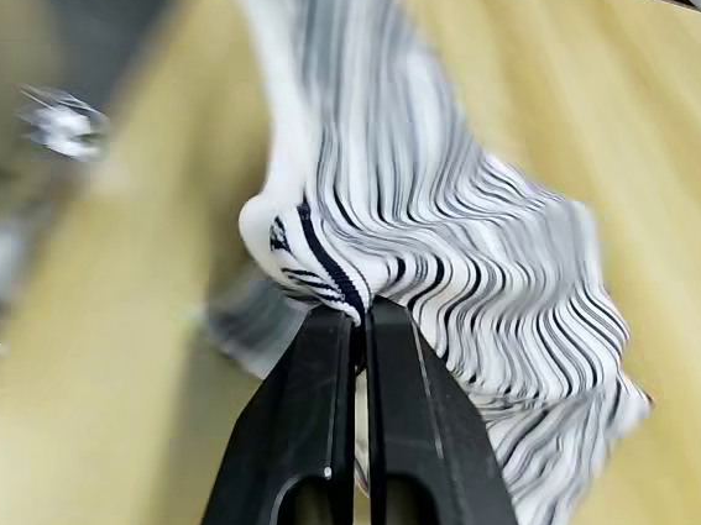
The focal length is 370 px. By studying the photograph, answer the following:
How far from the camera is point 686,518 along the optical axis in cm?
16.7

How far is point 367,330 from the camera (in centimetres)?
7.7

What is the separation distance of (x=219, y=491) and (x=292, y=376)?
0.02 metres

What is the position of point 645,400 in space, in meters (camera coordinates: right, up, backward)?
(0.163, -0.077, -0.197)

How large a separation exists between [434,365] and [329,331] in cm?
2.2

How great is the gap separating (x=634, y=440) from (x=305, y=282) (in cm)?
20.8

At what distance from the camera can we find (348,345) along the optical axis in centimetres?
7.3

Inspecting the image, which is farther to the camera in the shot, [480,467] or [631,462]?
[631,462]

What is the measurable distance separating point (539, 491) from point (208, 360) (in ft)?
0.54

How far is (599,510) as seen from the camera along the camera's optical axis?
0.16 meters

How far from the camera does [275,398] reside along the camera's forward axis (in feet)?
0.20

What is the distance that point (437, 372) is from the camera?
2.59 inches

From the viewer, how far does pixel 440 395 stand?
6.2 centimetres

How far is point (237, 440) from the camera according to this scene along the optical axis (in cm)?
5.9

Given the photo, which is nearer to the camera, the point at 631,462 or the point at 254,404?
the point at 254,404

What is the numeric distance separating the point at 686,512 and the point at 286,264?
23.2cm

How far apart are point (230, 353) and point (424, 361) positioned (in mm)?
143

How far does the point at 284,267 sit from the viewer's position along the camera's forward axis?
90mm

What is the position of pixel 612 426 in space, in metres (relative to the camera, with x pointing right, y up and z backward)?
(0.130, -0.082, -0.177)

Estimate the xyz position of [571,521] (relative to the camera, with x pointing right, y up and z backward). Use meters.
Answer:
(0.100, -0.117, -0.159)
